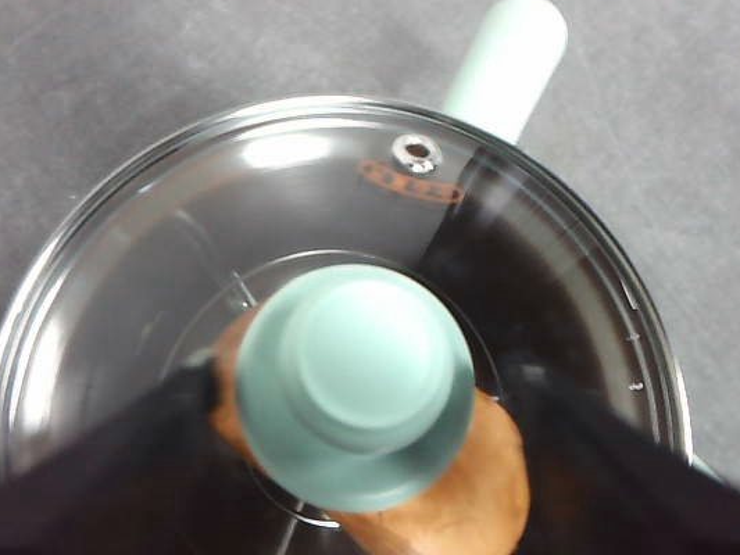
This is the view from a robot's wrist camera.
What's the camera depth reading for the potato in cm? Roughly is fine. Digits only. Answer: 13
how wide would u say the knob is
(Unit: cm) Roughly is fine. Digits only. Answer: 5
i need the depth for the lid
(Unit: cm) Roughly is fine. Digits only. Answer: 11
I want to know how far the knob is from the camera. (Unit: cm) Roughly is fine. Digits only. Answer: 11
